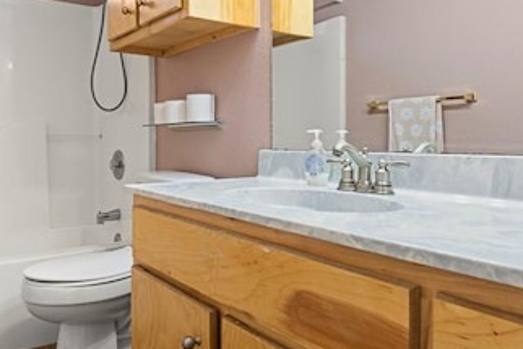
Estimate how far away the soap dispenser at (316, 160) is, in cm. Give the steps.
Edge pixels: (316, 128), (316, 185)
Actual span ≈ 16.7 cm
Apparent span = 185 − 128 = 57 px
Focal length ≈ 460 px
Distance from the camera = focal length × actual span / apparent span = 460 × 16.7 / 57 = 134.8 cm
